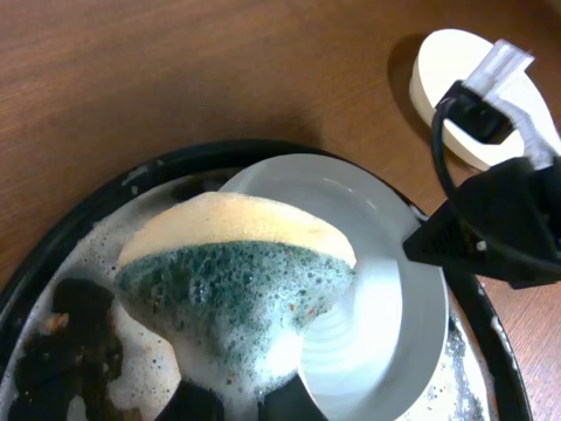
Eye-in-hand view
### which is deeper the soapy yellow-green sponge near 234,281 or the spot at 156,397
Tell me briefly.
The spot at 156,397.

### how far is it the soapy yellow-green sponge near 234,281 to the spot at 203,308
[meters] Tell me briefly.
~0.008 m

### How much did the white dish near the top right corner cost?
I can't tell from the photo what the white dish cost.

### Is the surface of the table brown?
Yes, the table surface is brown.

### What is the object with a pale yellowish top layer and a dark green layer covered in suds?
It is a sponge.

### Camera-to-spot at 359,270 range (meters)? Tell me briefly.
0.294 m or so.

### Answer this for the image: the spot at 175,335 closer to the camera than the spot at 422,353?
yes

